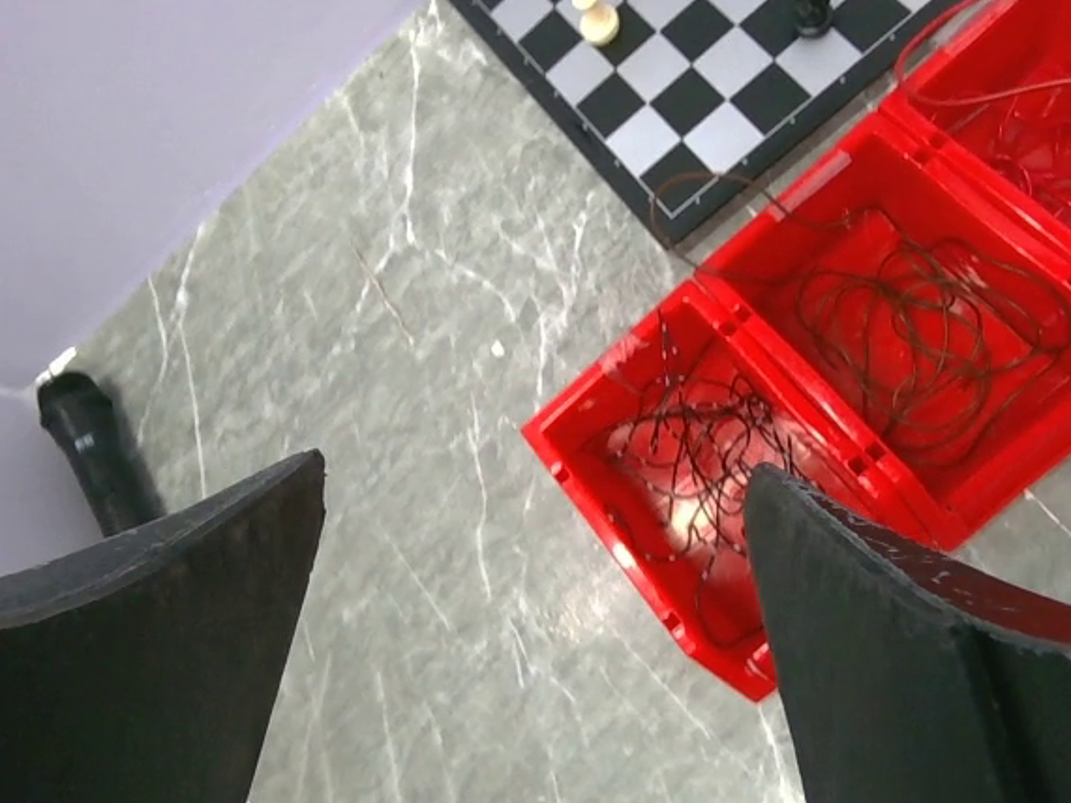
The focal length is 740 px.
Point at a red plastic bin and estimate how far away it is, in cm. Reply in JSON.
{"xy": [799, 284], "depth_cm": 42.5}
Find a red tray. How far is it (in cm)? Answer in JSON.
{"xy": [1034, 149], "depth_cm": 39.4}
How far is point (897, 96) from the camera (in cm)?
35.3
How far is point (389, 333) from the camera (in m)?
0.52
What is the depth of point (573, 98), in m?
0.48
